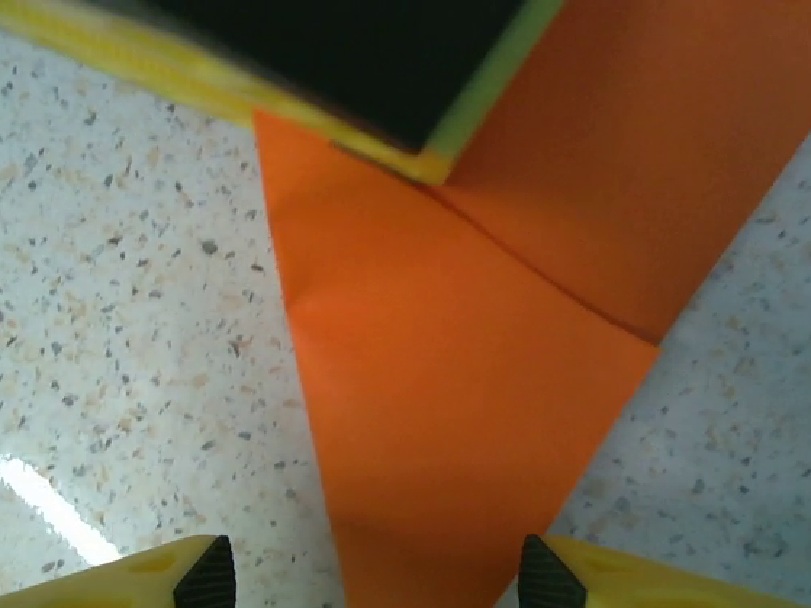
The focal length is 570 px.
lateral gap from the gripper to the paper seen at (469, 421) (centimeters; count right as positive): +1.9
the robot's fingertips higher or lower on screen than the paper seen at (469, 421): lower
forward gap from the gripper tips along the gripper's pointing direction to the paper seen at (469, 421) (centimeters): 3.2
